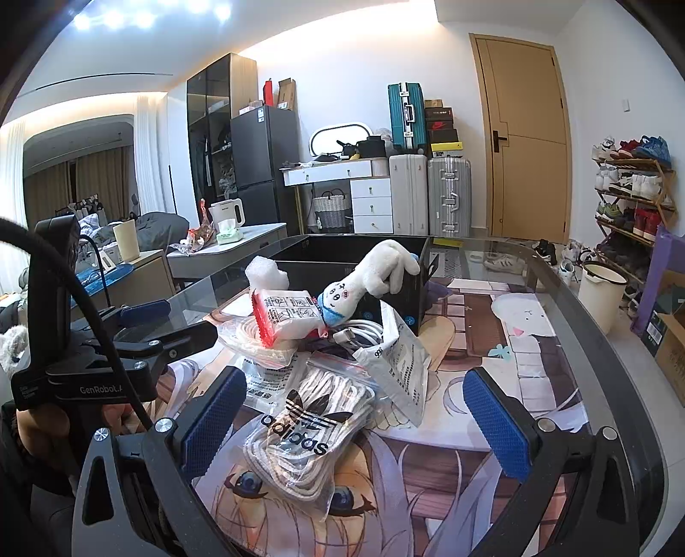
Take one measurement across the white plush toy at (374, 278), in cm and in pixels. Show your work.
True size ≈ 9.1 cm
Edge pixels: (325, 322), (407, 251)
Size in the image = √((407 − 325)² + (322 − 251)²) = 108 px
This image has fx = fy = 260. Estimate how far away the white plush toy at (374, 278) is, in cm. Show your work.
Distance from the camera = focal length × true size ÷ size in the image = 260 × 9.1 ÷ 108 = 21.9 cm
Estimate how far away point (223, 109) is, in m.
2.074
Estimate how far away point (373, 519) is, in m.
0.104
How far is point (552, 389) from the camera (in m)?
0.166
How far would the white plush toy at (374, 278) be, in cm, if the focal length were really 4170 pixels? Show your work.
Distance from the camera = focal length × true size ÷ size in the image = 4170 × 9.1 ÷ 108 = 351.4 cm
